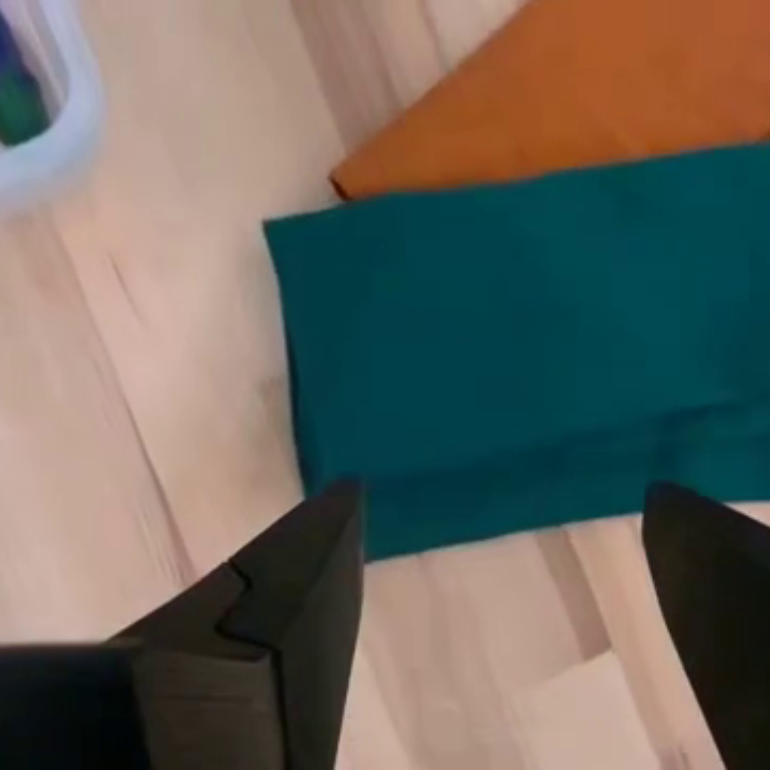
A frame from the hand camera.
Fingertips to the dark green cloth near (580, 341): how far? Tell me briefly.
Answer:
approx 6.6 inches
